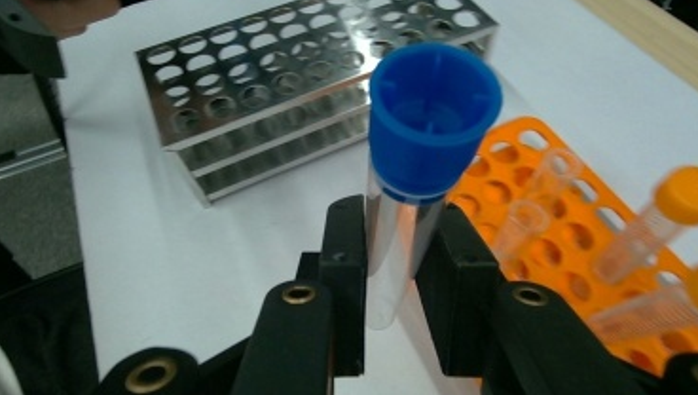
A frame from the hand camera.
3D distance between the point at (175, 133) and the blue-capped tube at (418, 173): 23.0 cm
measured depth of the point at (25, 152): 119.1 cm
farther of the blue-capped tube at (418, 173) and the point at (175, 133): the point at (175, 133)
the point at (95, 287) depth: 28.0 cm
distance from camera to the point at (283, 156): 31.4 cm
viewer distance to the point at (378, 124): 5.5 cm
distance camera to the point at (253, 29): 30.1 cm
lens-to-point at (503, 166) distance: 25.8 cm
